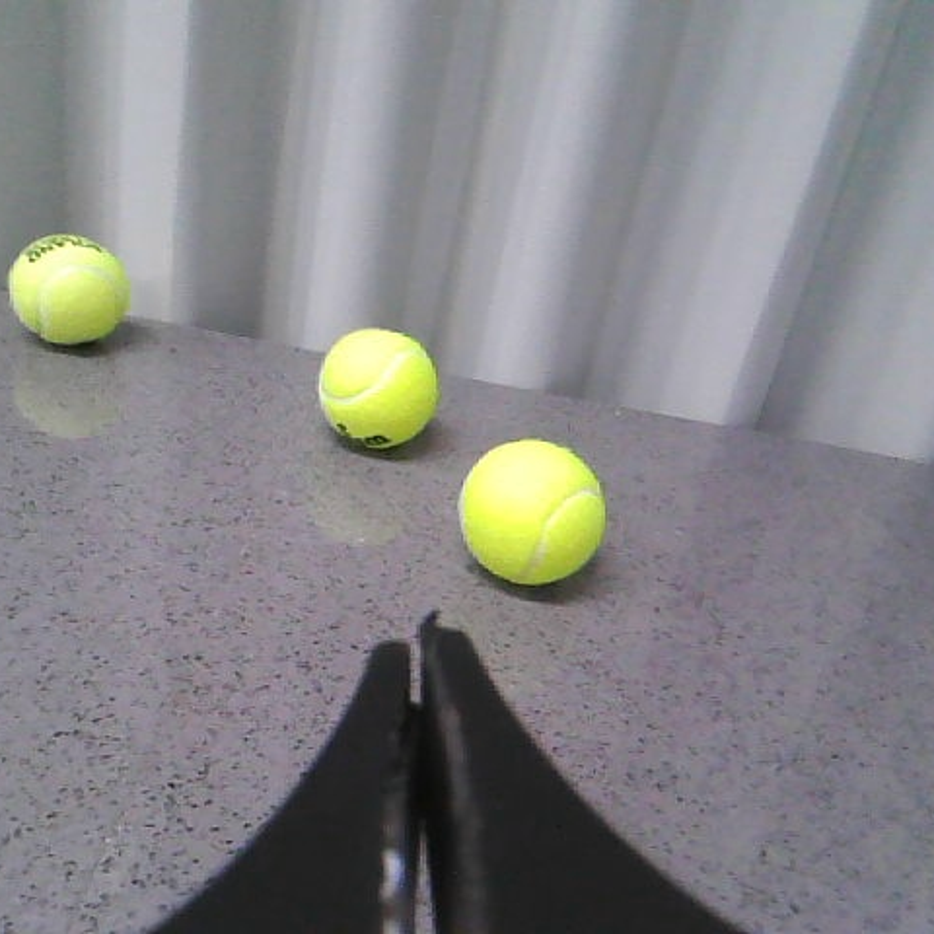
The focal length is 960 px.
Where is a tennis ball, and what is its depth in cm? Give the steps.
Position in the image: (530, 501)
Edge pixels: (460, 512), (604, 512)
Size in pixels = 604 - 460 = 144 px
Physical size ~ 6.4 cm
Distance = focal length * physical size / size in pixels = 960 * 6.4 / 144 = 42.7 cm
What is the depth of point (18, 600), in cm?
37.9
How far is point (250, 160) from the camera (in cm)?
64.0
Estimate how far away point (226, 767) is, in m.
0.32
